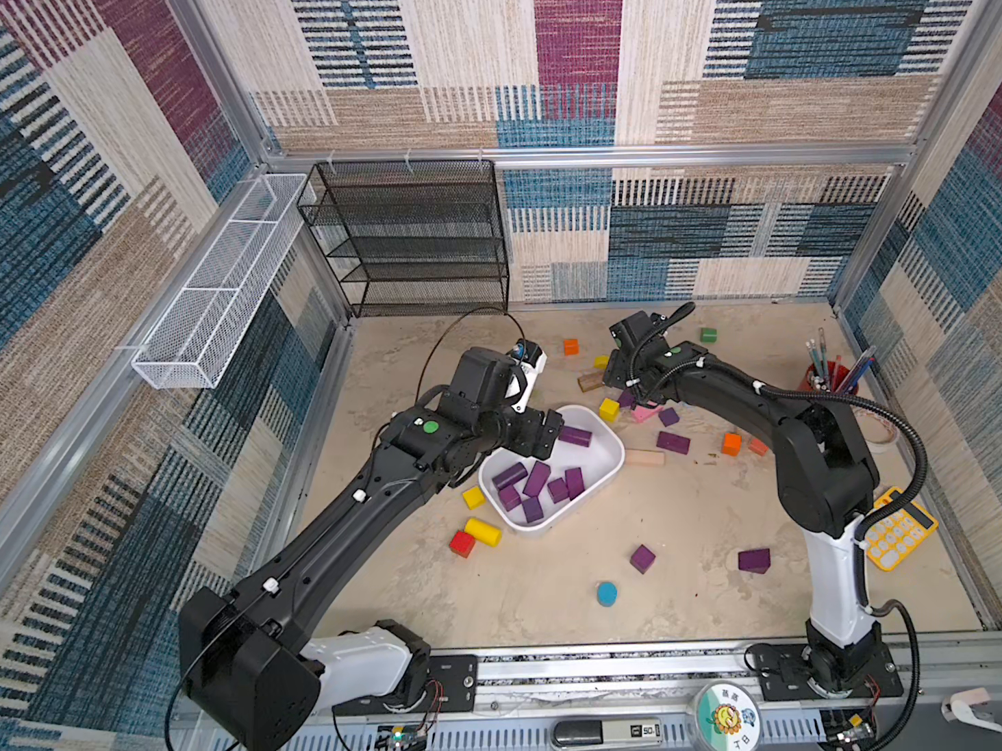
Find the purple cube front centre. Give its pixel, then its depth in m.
(642, 558), 0.845 m
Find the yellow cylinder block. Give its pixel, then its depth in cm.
(491, 535), 87.2 cm
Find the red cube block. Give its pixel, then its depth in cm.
(462, 543), 87.1 cm
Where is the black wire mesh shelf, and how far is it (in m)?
(378, 222), 1.080 m
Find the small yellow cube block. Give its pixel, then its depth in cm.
(473, 500), 91.3 cm
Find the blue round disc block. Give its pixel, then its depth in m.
(607, 593), 0.805 m
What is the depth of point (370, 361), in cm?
113.4
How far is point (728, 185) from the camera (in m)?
1.05
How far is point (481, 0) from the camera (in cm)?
76.6
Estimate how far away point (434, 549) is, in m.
0.88
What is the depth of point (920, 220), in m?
0.98
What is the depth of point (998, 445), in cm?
81.8
